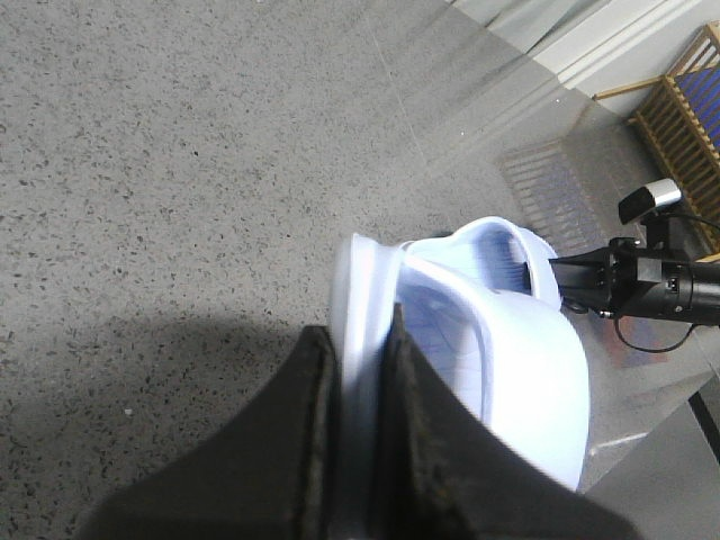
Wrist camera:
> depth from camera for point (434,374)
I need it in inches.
3.9 in.
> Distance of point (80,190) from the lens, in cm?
25.9 cm.
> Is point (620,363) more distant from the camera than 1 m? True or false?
False.
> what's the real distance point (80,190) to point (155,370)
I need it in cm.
9.1 cm.
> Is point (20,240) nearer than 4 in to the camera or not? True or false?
False.
